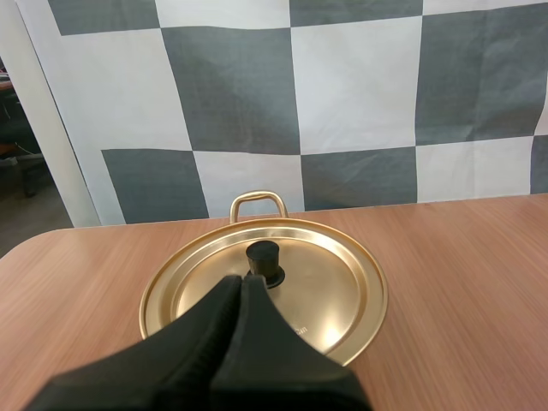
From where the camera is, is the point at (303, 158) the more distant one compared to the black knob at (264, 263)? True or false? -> True
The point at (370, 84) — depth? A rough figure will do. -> Around 42 cm
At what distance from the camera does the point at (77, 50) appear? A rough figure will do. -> Around 44 cm
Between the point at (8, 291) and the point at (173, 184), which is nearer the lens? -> The point at (8, 291)
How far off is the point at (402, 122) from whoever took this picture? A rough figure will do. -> Around 44 cm
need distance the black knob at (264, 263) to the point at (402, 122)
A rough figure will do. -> Around 31 cm
